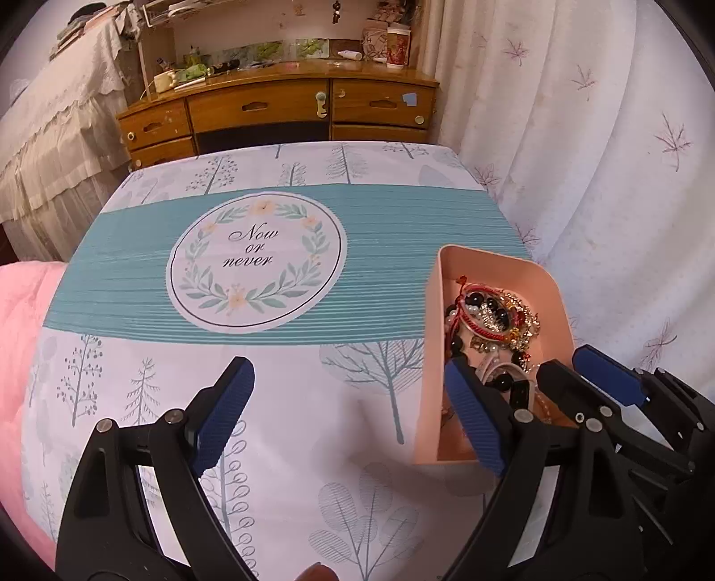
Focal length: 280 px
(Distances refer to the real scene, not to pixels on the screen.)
The point at (421, 241) and the point at (420, 178) sit about 14 centimetres from each other.
The point at (513, 216) and the point at (205, 465) sit about 60 centimetres from each other.
The point at (175, 389) and the point at (401, 385) sit about 19 centimetres from each other.
The distance between the lens and the point at (205, 465) is 6 centimetres.
Seen from the camera, of the point at (513, 216) and the point at (401, 385) the further one is the point at (513, 216).
The camera is separated from the point at (420, 178) by 38 centimetres.
Of the point at (421, 241) and the point at (175, 389), the one farther from the camera is the point at (421, 241).
